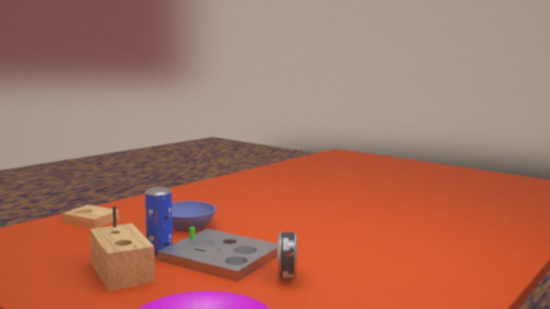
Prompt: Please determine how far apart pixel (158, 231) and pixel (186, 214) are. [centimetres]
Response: 25.1 cm

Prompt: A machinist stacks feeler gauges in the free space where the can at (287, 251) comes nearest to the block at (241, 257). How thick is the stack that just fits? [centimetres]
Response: 3.2 cm

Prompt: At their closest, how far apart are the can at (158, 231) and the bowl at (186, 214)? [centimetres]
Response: 8.2 cm

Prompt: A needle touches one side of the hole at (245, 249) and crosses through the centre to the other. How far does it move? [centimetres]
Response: 4.7 cm

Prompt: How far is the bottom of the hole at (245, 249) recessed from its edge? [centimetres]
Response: 1.2 cm

